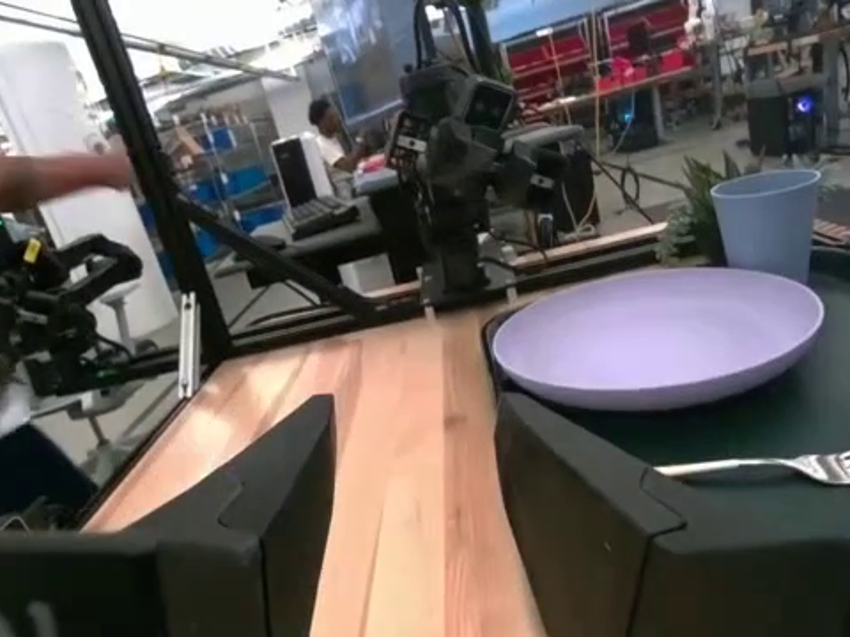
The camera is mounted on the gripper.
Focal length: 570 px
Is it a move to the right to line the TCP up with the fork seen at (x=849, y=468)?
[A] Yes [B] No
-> [A]
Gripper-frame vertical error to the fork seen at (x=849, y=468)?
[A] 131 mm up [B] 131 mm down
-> [B]
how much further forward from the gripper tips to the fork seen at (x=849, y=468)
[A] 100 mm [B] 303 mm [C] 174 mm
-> [C]
